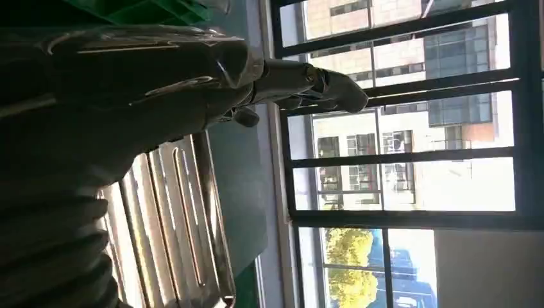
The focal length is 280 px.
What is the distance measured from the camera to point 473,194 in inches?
83.45

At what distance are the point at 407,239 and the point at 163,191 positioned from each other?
251.5 cm

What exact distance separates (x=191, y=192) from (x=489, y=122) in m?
2.396

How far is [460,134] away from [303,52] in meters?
1.573

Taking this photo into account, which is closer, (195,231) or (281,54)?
(195,231)

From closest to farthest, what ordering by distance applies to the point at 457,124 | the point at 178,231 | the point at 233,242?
the point at 178,231, the point at 233,242, the point at 457,124

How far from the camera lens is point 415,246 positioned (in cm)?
236.0

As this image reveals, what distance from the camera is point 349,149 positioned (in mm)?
2613

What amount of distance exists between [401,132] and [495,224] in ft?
3.134

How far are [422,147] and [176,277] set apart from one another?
7.777 feet

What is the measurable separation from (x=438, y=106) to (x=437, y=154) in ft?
1.265

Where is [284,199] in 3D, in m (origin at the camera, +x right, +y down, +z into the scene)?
(0.079, 0.444, 2.800)

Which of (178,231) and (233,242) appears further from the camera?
(233,242)

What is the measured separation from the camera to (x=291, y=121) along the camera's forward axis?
2.913 m

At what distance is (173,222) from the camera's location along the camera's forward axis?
1.147 ft

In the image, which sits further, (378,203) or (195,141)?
(378,203)

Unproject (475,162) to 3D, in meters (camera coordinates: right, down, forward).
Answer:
(1.533, 0.050, 2.102)

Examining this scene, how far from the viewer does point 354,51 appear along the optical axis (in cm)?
251.8

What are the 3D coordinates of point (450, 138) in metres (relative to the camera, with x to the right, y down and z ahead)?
(1.386, -0.132, 2.173)

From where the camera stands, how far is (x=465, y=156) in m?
2.117

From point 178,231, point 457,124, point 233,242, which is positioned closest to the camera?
point 178,231

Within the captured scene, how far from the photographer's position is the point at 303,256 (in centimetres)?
288.1

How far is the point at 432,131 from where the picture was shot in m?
2.243
